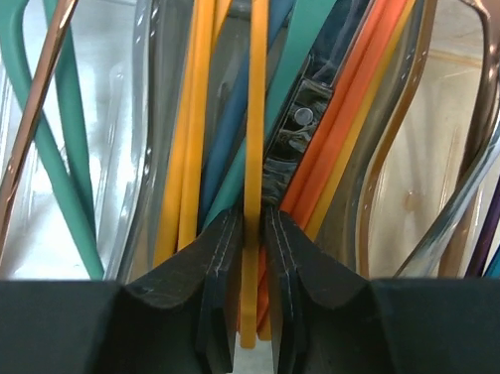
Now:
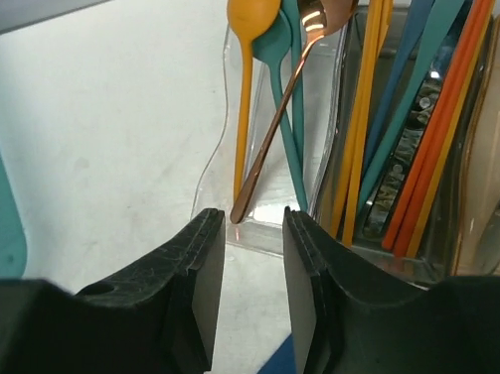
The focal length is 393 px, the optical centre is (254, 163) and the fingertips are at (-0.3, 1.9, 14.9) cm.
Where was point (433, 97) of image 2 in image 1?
[319, 108]
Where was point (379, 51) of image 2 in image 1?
[225, 5]
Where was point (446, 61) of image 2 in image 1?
[345, 40]
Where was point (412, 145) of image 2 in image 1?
[277, 185]
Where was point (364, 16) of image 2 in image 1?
out of view
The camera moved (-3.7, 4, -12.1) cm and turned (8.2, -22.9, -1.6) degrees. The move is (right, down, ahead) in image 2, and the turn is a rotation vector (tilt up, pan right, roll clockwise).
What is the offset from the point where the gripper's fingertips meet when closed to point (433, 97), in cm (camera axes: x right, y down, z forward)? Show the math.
Same point in image 1: (319, 108)
Lens distortion: small
With the camera's turn undone = (319, 108) rotated by (-8.2, 22.9, 1.6) degrees = (502, 166)
Parallax in x = 502 − 433 = 69 px
Pixels from centre = 502 − 254 = 248 px
Depth = (focal length × move right − pixels from centre × move ahead) / parallax = (393 × (-3.7) − 248 × (-12.1)) / 69 = (-1454.1 − (-3000.8)) / 69 = 1546.7 / 69 = 22.4 cm
Right of the camera ≈ 10.4 cm
Down from the camera ≈ -3.8 cm
Offset = (right, down, depth) − fingertips = (10.4, -3.8, 22.4) − (-0.3, 1.9, 14.9) = (10.7, -5.7, 7.5) cm
If I closed now, would that point be between the fingertips? no
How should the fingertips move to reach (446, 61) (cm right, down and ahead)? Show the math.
Same point in image 1: (345, 40)
Lens distortion: small
With the camera's turn undone = (345, 40) rotated by (-8.2, 22.9, 1.6) degrees = (535, 88)
Parallax in x = 535 − 446 = 89 px
Pixels from centre = 535 − 254 = 281 px
Depth = (focal length × move right − pixels from centre × move ahead) / parallax = (393 × (-3.7) − 281 × (-12.1)) / 89 = (-1454.1 − (-3400.1)) / 89 = 1946 / 89 = 21.9 cm
Right of the camera ≈ 10.8 cm
Down from the camera ≈ -5.8 cm
Offset = (right, down, depth) − fingertips = (10.8, -5.8, 21.9) − (-0.3, 1.9, 14.9) = (11.1, -7.7, 7.0) cm
If I closed now, would that point be between the fingertips? no
